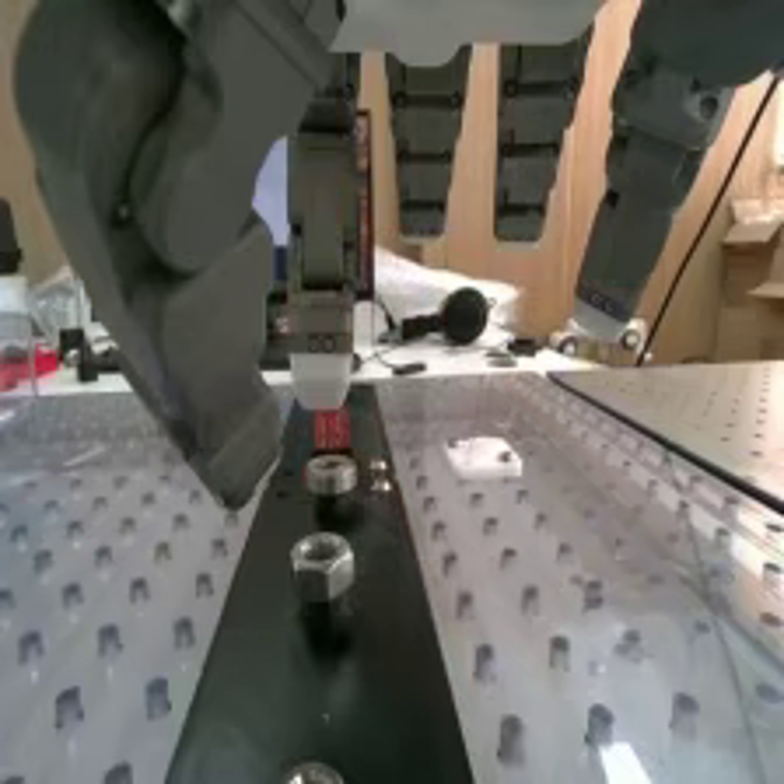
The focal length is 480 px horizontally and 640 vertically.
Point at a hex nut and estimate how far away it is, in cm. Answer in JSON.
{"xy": [323, 565], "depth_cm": 14.6}
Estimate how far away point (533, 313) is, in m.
2.784
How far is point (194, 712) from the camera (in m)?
0.123
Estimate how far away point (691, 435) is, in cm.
33.0
